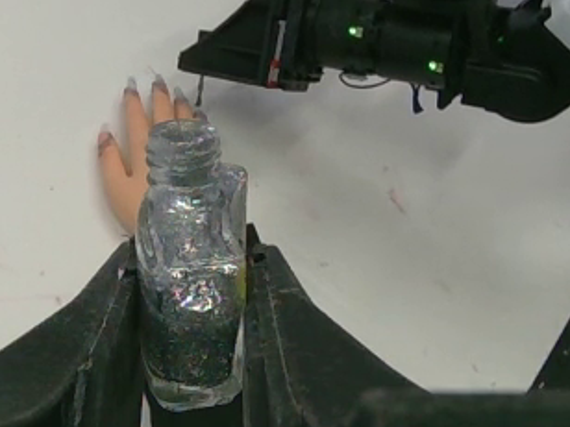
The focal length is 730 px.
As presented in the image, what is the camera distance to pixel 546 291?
57.8 cm

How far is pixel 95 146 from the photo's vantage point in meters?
0.544

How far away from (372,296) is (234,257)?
412 millimetres

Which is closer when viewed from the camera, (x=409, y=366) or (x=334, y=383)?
(x=334, y=383)

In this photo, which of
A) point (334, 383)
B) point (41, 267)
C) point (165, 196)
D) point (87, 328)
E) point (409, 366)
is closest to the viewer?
point (334, 383)

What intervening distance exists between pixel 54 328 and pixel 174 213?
0.030 meters

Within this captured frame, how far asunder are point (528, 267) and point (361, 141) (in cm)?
16.9

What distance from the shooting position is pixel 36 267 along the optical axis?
1.528 feet

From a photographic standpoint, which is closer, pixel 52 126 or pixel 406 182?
pixel 52 126

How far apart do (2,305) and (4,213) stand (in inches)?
2.87

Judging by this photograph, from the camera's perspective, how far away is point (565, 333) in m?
0.558

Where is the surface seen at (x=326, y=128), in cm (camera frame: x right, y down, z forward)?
(3.5, -7.4, 62.9)

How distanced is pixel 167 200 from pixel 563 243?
1.817ft

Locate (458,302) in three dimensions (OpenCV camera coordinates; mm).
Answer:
(126, 64, 546)

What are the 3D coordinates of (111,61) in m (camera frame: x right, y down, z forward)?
(-0.149, -0.131, 0.608)

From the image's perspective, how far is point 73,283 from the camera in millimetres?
466

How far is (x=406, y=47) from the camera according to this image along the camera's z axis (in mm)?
488

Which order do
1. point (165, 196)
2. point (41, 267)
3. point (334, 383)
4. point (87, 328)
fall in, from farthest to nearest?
1. point (41, 267)
2. point (165, 196)
3. point (87, 328)
4. point (334, 383)

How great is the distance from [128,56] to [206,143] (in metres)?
0.524

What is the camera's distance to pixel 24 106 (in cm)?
55.0

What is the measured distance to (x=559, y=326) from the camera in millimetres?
558

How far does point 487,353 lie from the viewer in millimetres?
523
